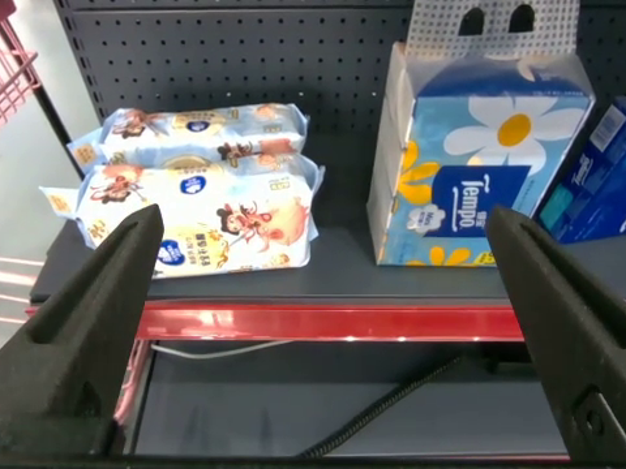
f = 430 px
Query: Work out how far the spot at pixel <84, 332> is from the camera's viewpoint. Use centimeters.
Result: The camera is 7.7 centimeters from the spot at pixel <84, 332>.
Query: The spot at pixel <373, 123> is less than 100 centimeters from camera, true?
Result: yes
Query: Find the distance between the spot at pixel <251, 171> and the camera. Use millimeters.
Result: Maybe 401 millimeters.
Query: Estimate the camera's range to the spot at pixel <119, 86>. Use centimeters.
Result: Somewhere near 57.1 centimeters.
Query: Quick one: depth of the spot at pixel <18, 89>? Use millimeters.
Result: 478 millimeters or so.
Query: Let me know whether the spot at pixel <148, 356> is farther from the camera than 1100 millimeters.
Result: no
